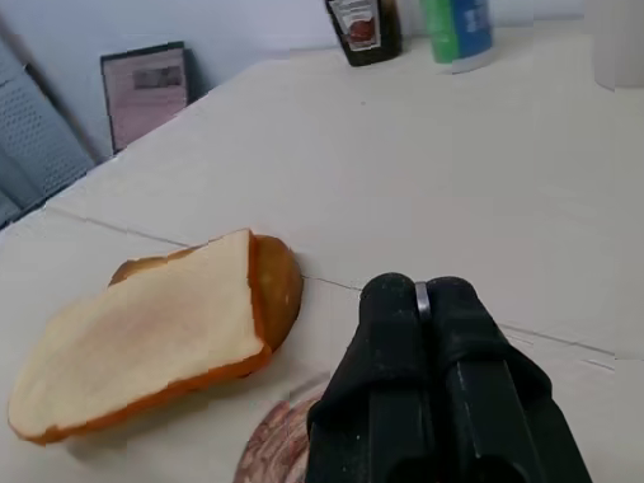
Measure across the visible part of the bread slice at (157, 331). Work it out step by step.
Physical size ≈ 13.3 cm
Edges: (16, 384), (260, 293)
Size in the image = √((260 - 16)² + (384 - 293)²) = 260 px
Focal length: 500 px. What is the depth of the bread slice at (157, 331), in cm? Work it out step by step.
Distance = focal length × physical size / size in the image = 500 × 13.3 / 260 = 25.6 cm
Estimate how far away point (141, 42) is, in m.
0.924
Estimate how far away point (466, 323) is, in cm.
7.6
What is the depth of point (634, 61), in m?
0.337
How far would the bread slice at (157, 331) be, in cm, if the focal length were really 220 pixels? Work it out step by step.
Distance = focal length × physical size / size in the image = 220 × 13.3 / 260 = 11.3 cm
